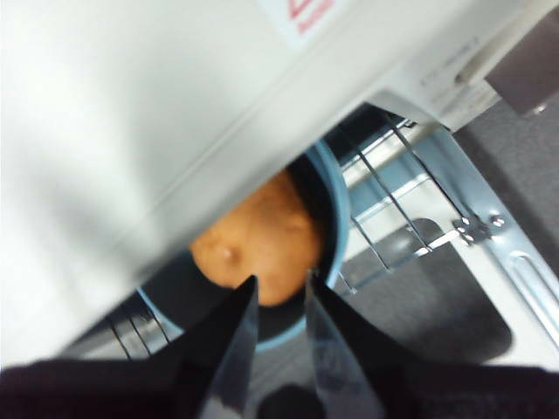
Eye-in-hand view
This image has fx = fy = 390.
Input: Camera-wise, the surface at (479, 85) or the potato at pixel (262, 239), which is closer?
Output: the surface at (479, 85)
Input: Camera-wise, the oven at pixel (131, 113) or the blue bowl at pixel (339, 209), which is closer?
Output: the oven
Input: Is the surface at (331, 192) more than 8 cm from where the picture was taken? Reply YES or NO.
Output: YES
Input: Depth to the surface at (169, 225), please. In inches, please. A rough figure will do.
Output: about 4 in
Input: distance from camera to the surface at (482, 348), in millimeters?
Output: about 257 mm
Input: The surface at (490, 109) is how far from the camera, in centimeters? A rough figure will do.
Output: about 24 cm
